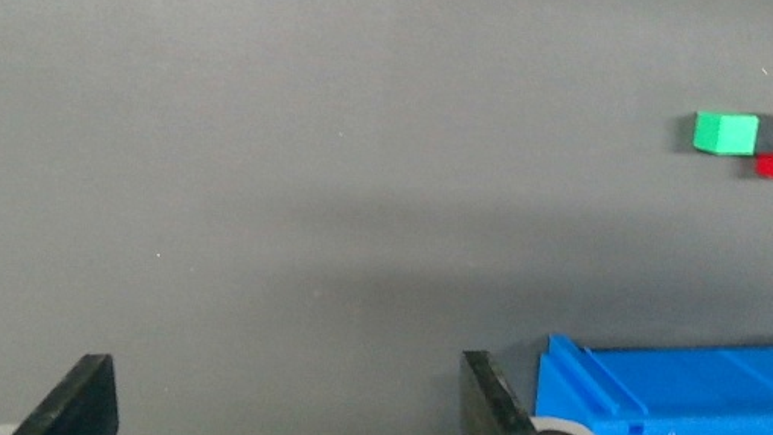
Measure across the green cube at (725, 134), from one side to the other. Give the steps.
Physical size ≈ 3.8 cm
Opposite edges: (725, 155), (727, 114)
Size in the image = √((727 − 725)² + (155 − 114)²) = 41 px
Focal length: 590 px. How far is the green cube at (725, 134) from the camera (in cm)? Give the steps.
Distance from the camera = focal length × physical size / size in the image = 590 × 3.8 / 41 = 54.7 cm
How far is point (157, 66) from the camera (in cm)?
53.4
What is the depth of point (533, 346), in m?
0.613
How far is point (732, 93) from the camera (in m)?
0.569
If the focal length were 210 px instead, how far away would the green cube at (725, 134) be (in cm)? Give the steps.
Distance from the camera = focal length × physical size / size in the image = 210 × 3.8 / 41 = 19.5 cm
